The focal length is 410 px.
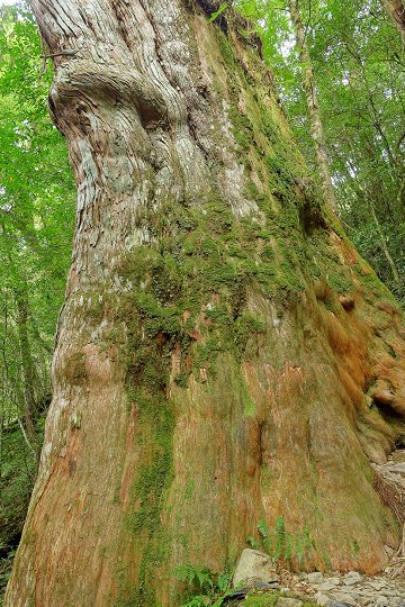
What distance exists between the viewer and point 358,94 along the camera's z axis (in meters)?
12.7

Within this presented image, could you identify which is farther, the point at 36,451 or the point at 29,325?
the point at 29,325

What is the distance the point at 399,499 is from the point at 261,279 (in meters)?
2.14

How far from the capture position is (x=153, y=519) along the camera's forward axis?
281 cm

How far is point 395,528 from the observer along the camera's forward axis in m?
3.07

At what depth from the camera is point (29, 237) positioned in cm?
987

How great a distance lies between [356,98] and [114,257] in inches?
468

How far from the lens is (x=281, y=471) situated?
306cm

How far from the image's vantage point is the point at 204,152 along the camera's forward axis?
4485 mm

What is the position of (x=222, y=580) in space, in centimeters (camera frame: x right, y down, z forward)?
(12, 171, 251)

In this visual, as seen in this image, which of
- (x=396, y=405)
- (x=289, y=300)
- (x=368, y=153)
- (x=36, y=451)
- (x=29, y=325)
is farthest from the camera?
(x=368, y=153)

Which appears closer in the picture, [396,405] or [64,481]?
[64,481]

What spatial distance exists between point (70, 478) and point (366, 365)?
3308mm

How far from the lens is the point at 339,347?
14.3 ft

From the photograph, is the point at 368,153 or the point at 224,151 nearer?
the point at 224,151

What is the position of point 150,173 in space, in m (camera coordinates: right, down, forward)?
(-0.52, -1.30, 4.16)

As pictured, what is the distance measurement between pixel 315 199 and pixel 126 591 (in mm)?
4698

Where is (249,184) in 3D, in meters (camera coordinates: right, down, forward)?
(0.49, -1.24, 4.32)

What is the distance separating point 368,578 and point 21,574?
7.38ft

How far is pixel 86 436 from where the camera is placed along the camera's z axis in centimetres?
297

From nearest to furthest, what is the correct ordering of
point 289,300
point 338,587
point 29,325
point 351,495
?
1. point 338,587
2. point 351,495
3. point 289,300
4. point 29,325

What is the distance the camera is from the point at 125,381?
321 cm

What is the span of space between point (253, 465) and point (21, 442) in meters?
8.93
